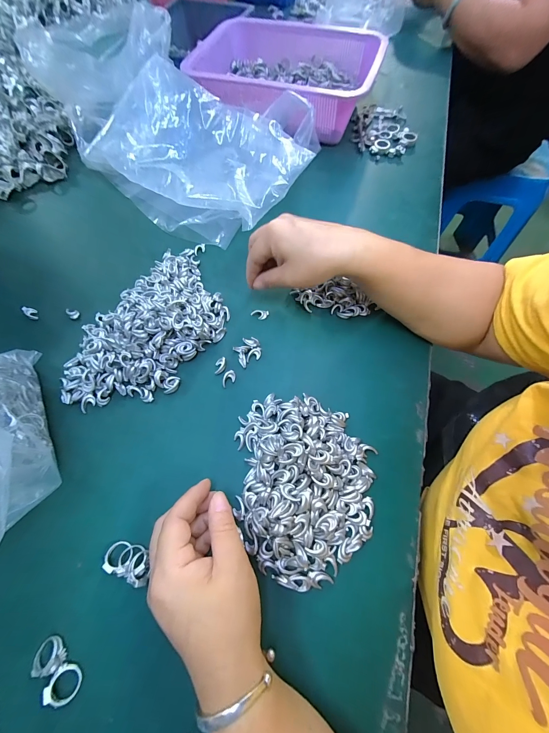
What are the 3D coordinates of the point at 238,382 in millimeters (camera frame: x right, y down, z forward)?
(-40, 17, 302)

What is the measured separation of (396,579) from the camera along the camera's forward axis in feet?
0.741

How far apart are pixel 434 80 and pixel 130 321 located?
73.4 centimetres

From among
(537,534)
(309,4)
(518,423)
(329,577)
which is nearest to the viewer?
(537,534)

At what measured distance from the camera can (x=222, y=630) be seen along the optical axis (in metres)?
0.165

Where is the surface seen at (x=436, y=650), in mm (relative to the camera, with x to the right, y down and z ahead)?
(110, 192, 185)

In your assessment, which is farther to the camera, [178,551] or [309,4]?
[309,4]

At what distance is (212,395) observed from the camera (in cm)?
29.7

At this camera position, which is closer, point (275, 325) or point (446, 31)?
point (275, 325)

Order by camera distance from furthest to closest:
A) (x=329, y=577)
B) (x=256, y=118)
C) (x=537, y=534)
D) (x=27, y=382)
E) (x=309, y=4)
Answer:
(x=309, y=4), (x=256, y=118), (x=27, y=382), (x=329, y=577), (x=537, y=534)

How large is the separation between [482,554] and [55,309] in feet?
1.603

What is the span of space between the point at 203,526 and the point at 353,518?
13.0cm

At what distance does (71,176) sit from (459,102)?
88.8cm

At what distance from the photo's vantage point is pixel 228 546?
0.197 m

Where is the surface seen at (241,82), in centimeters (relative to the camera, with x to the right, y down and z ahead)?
(-5.0, -42.9, 41.2)

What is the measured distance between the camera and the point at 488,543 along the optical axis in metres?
0.186

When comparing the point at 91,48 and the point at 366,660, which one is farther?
the point at 91,48

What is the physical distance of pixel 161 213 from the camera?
1.383ft

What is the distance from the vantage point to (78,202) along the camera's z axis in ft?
1.423

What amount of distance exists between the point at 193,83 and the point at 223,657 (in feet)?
2.156

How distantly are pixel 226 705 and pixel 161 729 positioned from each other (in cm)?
9.3

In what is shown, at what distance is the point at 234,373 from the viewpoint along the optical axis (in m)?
0.301

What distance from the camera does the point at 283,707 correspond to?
0.167 m
